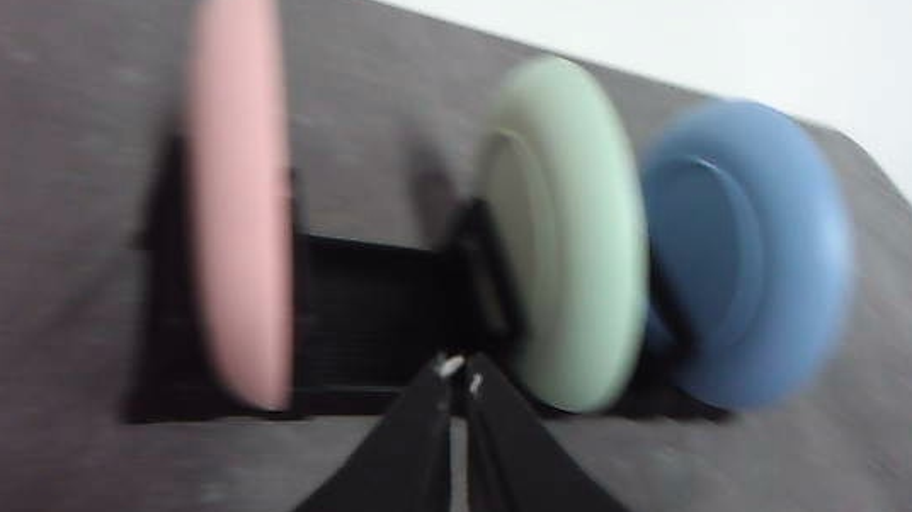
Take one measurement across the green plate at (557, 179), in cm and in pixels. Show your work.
Real span ≈ 18.4 cm
Edges: (535, 61), (597, 409)
Span in the image = sqrt((597 - 535)^2 + (409 - 61)^2) = 353 px
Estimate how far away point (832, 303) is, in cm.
40.3
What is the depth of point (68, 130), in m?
0.47
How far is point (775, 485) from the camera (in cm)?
53.8
